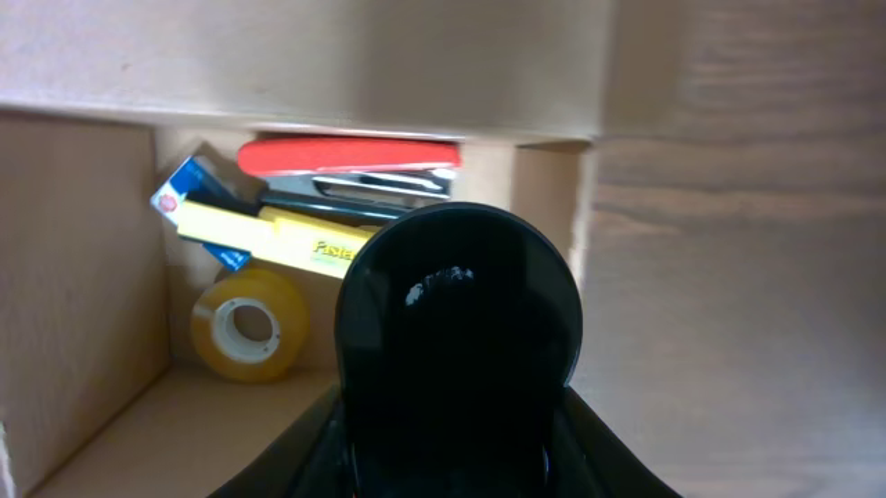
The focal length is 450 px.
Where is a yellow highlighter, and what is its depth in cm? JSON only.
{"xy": [291, 240], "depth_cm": 20.0}
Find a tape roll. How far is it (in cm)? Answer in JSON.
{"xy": [247, 360], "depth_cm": 22.9}
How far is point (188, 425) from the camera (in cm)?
19.9
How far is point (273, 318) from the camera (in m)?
0.23
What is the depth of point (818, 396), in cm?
27.7
